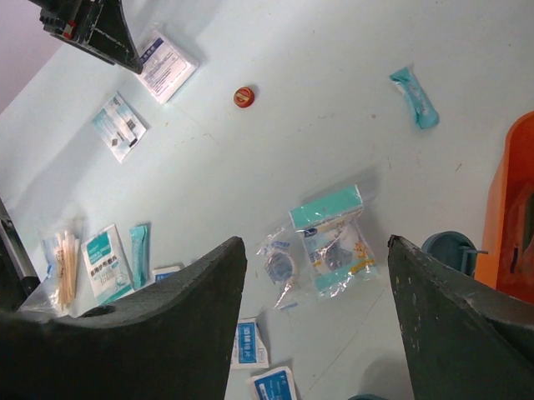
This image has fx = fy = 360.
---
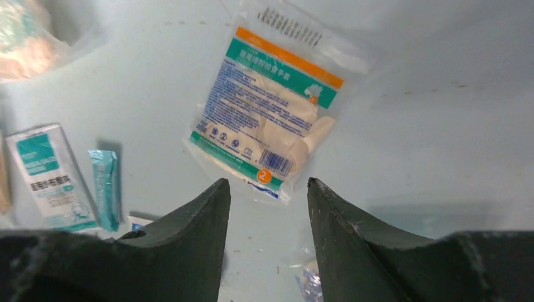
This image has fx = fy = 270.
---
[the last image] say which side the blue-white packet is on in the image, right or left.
left
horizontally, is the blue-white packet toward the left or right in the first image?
right
